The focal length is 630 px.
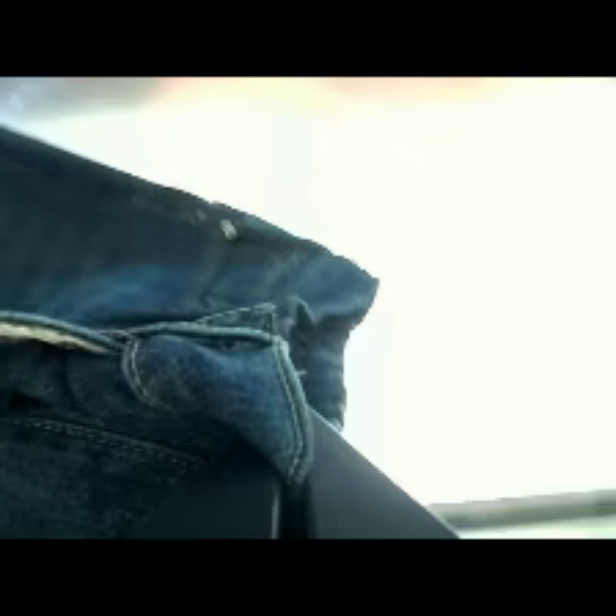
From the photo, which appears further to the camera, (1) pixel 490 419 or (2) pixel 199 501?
(1) pixel 490 419

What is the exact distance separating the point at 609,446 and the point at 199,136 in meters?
0.386

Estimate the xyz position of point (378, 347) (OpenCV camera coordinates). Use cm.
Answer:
(8.2, 0.4, 46.5)

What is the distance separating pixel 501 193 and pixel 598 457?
0.701ft

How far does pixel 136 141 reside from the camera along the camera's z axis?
45.2 centimetres

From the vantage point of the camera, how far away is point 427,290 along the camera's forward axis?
47.2cm

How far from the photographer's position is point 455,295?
1.556 ft

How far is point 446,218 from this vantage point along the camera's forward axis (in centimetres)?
47.8

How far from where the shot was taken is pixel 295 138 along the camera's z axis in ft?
1.537

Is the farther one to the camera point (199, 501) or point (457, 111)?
point (457, 111)

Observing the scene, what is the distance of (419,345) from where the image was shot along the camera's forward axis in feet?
1.538

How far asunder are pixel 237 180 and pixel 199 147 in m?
0.037

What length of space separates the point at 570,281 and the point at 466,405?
0.418ft

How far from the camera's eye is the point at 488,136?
487mm

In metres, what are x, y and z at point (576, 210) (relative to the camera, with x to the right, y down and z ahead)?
(0.239, -0.102, 0.490)

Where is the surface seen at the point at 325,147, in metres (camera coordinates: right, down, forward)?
(0.044, -0.146, 0.471)

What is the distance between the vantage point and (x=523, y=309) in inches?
18.89

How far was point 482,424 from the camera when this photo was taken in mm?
472

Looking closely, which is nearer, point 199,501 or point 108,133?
point 199,501

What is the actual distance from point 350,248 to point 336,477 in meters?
0.362

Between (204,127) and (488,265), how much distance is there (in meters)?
0.236
